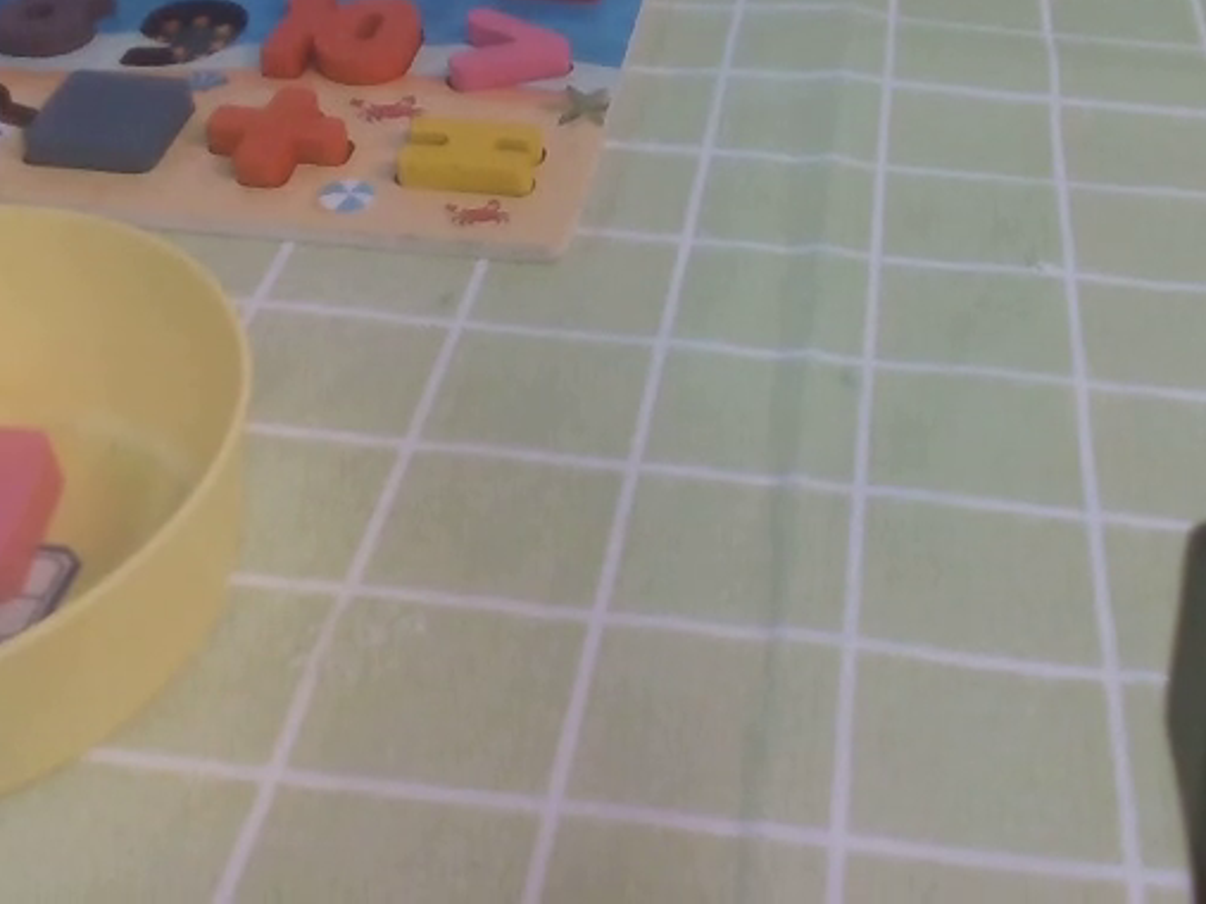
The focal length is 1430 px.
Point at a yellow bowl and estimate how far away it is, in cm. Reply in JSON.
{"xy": [122, 358], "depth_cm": 29.2}
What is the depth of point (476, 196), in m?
0.36
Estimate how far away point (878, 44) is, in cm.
43.0
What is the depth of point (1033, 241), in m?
0.36
